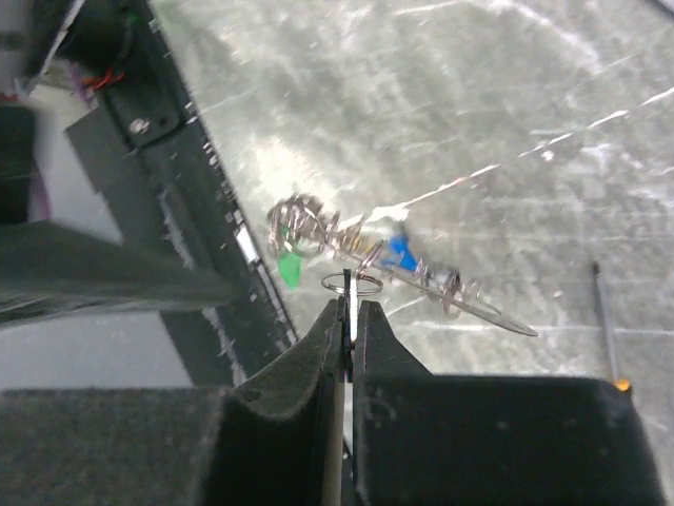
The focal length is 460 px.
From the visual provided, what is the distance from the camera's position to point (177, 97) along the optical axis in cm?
41.1

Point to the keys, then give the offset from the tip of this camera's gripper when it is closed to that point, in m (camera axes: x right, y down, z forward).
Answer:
(341,237), offset (-0.002, -0.031, 0.248)

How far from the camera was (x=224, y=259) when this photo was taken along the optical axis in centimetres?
42.7

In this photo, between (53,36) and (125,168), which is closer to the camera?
(53,36)

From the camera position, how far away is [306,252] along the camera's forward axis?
408mm

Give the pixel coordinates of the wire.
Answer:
(425, 279)

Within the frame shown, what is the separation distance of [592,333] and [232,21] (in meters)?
0.396

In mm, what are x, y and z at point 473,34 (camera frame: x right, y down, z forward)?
(105, -168, 342)

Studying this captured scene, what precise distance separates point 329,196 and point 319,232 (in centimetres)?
3.2

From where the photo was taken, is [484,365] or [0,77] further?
[484,365]

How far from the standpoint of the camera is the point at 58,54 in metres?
0.372

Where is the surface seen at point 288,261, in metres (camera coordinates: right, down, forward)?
(-0.043, 0.008, 0.414)

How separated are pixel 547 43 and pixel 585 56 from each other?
3.0cm

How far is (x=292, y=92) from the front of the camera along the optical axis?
15.23 inches

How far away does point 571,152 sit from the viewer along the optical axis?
33.8cm

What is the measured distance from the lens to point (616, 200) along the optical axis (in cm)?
33.5

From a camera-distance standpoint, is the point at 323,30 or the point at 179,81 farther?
the point at 179,81

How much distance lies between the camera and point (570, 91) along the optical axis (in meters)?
0.331

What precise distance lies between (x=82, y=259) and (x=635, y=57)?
37.2 cm
